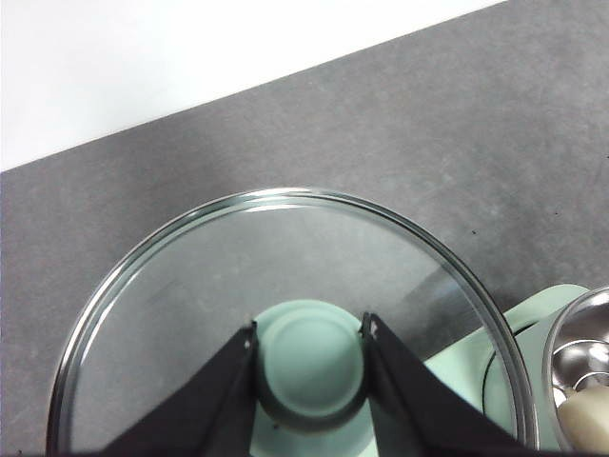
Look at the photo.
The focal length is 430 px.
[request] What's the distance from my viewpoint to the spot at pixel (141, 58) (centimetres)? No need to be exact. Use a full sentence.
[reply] Looking through the camera, the spot at pixel (141, 58) is about 42 centimetres away.
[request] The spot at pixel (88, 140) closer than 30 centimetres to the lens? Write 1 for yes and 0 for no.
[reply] 0
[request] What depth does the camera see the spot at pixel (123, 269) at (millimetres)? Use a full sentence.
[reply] Along the camera's viewing axis, the spot at pixel (123, 269) is 153 millimetres out.
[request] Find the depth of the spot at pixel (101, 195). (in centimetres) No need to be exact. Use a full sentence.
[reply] The range from the camera to the spot at pixel (101, 195) is 45 centimetres.
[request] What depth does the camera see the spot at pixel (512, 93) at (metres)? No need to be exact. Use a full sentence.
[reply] The spot at pixel (512, 93) sits 0.57 metres from the camera.
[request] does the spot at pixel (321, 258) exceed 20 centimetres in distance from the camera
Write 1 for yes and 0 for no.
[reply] 1
